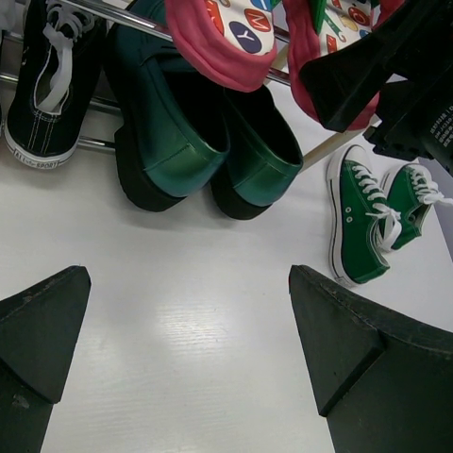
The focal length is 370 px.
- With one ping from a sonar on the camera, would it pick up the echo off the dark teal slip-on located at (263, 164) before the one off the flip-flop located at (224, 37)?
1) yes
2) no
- 2
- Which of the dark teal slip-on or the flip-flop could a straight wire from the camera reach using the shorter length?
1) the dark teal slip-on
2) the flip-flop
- 2
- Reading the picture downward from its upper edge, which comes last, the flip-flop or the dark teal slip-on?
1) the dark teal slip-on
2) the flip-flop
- 1
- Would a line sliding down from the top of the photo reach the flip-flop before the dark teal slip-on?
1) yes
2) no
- 1
